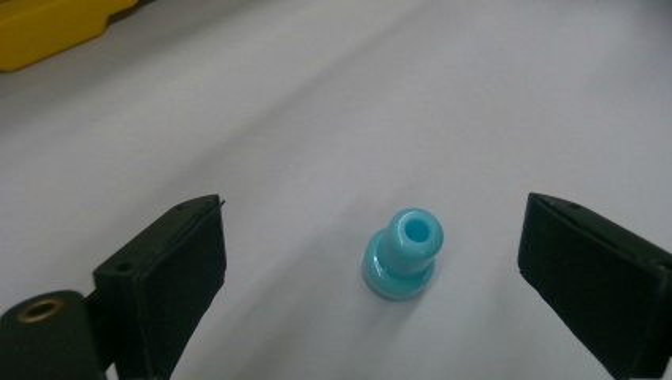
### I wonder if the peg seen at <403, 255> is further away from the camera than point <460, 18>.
No.

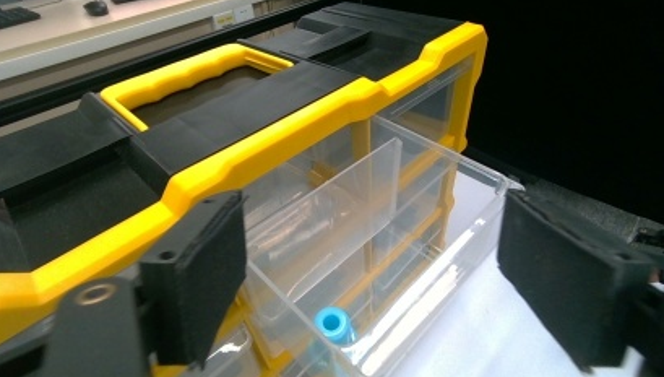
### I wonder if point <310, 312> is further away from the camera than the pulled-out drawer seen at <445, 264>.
Yes.

